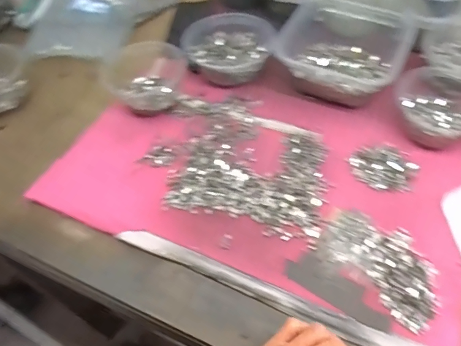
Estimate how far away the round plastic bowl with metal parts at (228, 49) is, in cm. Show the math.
Edges: (179, 43), (273, 43)
Real span ≈ 14.4 cm
Span in the image = 273 - 179 = 94 px
Focal length ≈ 400 px
Depth = focal length × real span / span in the image = 400 × 14.4 / 94 = 61.3 cm
